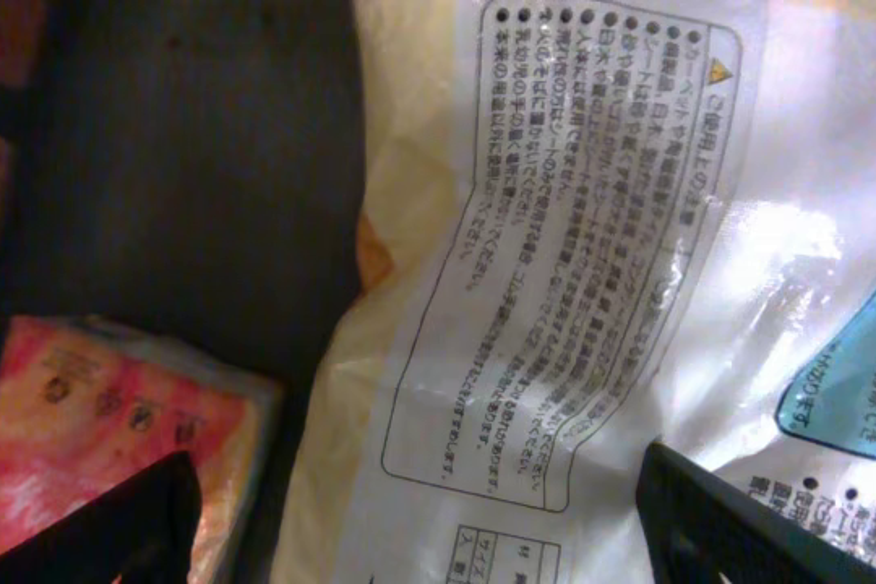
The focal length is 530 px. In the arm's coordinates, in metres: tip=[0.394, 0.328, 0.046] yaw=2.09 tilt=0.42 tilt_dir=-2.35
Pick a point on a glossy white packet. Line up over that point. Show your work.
Glossy white packet: at (552, 278)
Spot straight below the gripper: (417, 479)
Error right in the image ~ 0.024 m
Error up in the image ~ 0.037 m
Image right, in the arm's axes = (cos(yaw), sin(yaw)) = (cos(2.09), sin(2.09)) = (-0.496, 0.868)
Image up, in the arm's axes = (-sin(yaw), cos(yaw)) = (-0.868, -0.496)
Move = error right * image right + error up * image up = 0.024 * (-0.496, 0.868) + 0.037 * (-0.868, -0.496) = (-0.044, 0.002) m
Goal = tip + move = (0.394, 0.328) + (-0.044, 0.002) = (0.350, 0.330) m
Distance to move = sqrt((-0.044)**2 + 0.002**2) = 0.044 m
Lined up before moving (within 0.02 m)? 0.044 >= 0.02, so no
